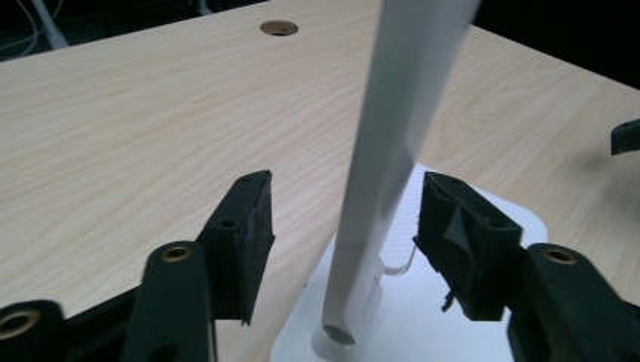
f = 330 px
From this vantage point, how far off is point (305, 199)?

Estimated at 230 mm.

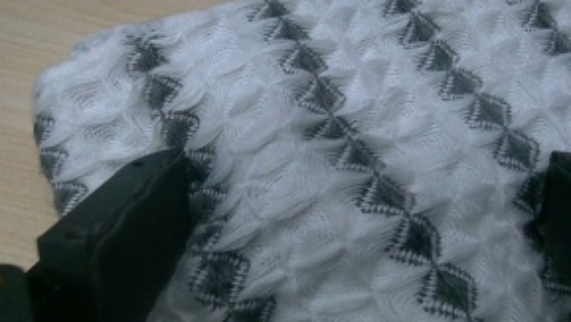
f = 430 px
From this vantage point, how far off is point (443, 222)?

Estimated at 86 mm.

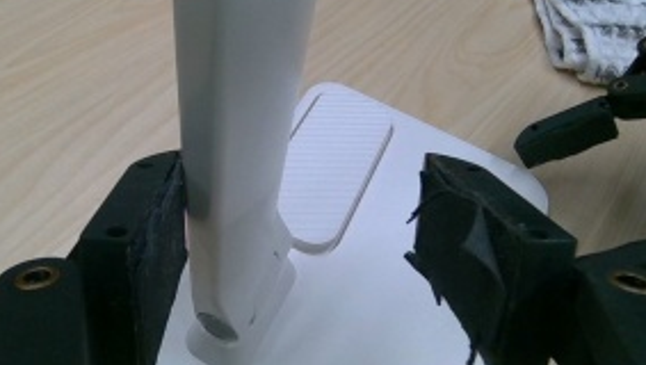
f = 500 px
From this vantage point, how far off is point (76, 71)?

Estimated at 247 mm.

